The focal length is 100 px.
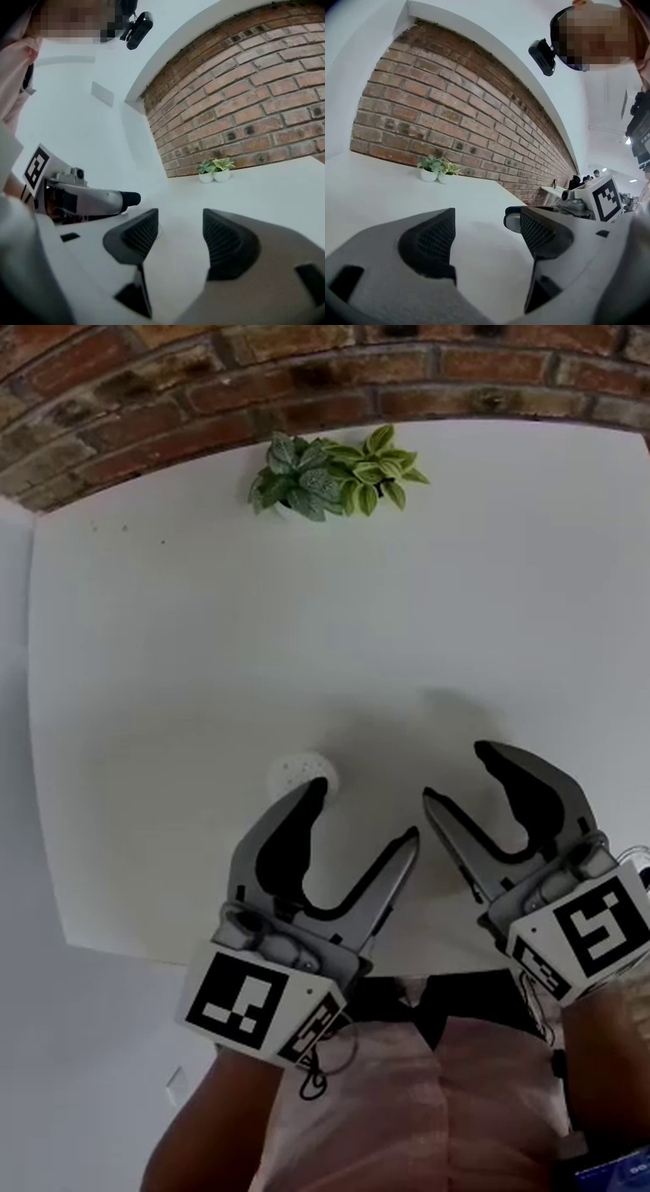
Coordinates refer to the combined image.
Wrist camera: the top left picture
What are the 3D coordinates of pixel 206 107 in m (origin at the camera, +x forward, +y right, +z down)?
(0.371, 0.191, -0.254)

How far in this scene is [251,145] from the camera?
10.59 inches

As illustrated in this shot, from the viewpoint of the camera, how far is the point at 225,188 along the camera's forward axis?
251 millimetres

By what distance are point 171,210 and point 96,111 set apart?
87.8cm

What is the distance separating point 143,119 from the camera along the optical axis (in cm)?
71.3

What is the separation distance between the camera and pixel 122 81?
59.4 cm

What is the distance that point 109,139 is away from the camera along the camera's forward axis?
694 mm

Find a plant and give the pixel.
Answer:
[215, 170]

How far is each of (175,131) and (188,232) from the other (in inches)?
20.01

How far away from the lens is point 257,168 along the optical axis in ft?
0.797

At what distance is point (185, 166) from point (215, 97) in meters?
0.396

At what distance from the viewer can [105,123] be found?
69.1 centimetres

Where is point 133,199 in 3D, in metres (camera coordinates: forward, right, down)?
(0.172, -0.055, 0.068)

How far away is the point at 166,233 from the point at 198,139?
0.415m

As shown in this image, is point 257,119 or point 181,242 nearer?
point 181,242

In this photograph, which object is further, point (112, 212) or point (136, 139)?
point (136, 139)

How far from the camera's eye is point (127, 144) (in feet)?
2.083
